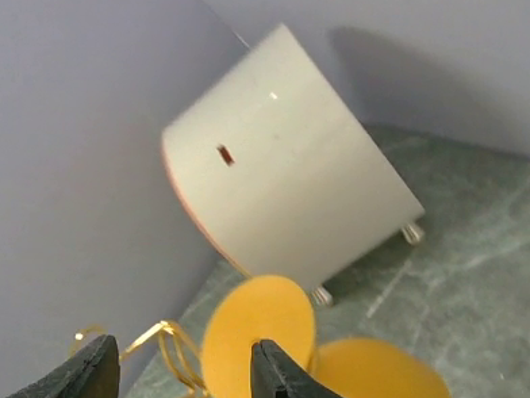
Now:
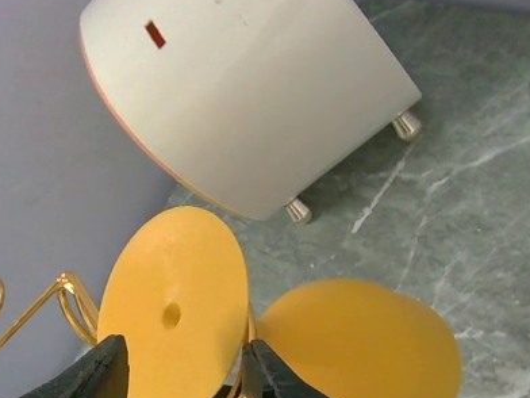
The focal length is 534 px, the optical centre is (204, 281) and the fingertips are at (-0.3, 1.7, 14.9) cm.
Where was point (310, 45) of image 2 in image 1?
[340, 169]
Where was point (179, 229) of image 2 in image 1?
[262, 289]
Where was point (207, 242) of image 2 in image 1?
[282, 297]
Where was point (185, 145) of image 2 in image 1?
[241, 236]
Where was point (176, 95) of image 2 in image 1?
[237, 199]
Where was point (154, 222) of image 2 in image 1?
[243, 286]
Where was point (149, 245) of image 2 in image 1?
[240, 301]
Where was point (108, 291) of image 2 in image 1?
[208, 335]
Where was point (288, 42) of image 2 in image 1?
[324, 166]
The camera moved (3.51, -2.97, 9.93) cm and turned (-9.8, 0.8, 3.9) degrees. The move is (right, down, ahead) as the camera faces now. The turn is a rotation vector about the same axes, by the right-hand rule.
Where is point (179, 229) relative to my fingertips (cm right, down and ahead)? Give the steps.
Same point in image 1: (262, 289)
Lens distortion: small
Without the rotation = (262, 289) rotated by (9.8, -0.8, -3.9) degrees = (252, 193)
Disparity in x = 252 - 179 = 73 px
Pixels from centre = 252 - 204 = 48 px
Depth = (focal length · move right - pixels from centre · move ahead) / disparity = (534 · 3.51 - 48 · 9.93) / 73 = (1874.34 - 476.64) / 73 = 1397.7 / 73 = 19.1 cm
Right of the camera = (x - centre x) · depth / focal length = (179 - 204) · 19.1 / 534 = -0.9 cm
Down from the camera = (y - centre y) · depth / focal length = (229 - 281) · 19.1 / 534 = -1.9 cm
From the fingertips = (right, down, depth) - fingertips = (-0.9, -1.9, 19.1) - (-0.3, 1.7, 14.9) = (-0.6, -3.6, 4.2) cm
Would the fingertips close on that exact spot? no
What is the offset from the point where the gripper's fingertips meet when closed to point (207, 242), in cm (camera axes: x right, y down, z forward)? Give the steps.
Same point in image 1: (282, 297)
Lens distortion: small
Without the rotation = (282, 297) rotated by (9.8, -0.8, -3.9) degrees = (273, 200)
Disparity in x = 273 - 207 = 66 px
Pixels from centre = 273 - 204 = 69 px
Depth = (focal length · move right - pixels from centre · move ahead) / disparity = (534 · 3.51 - 69 · 9.93) / 66 = (1874.34 - 685.17) / 66 = 1189.17 / 66 = 18.0 cm
Right of the camera = (x - centre x) · depth / focal length = (207 - 204) · 18.0 / 534 = 0.1 cm
Down from the camera = (y - centre y) · depth / focal length = (242 - 281) · 18.0 / 534 = -1.3 cm
From the fingertips = (right, down, depth) - fingertips = (0.1, -1.3, 18.0) - (-0.3, 1.7, 14.9) = (0.4, -3.0, 3.1) cm
Would the fingertips close on that exact spot? no
